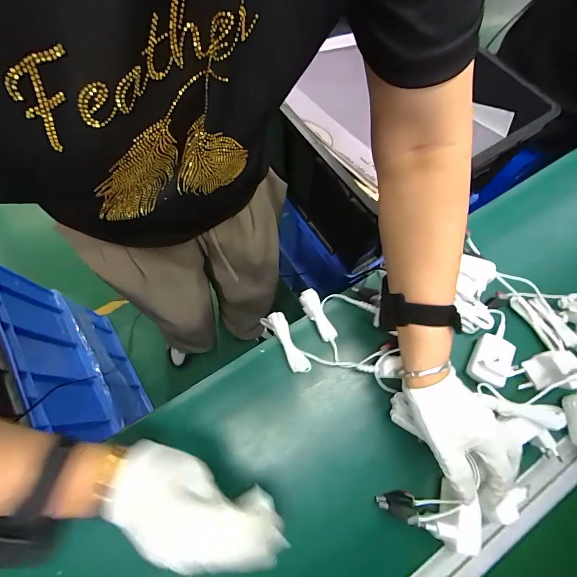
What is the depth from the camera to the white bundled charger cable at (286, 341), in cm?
39.9
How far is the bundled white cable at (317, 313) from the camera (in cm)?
41.0
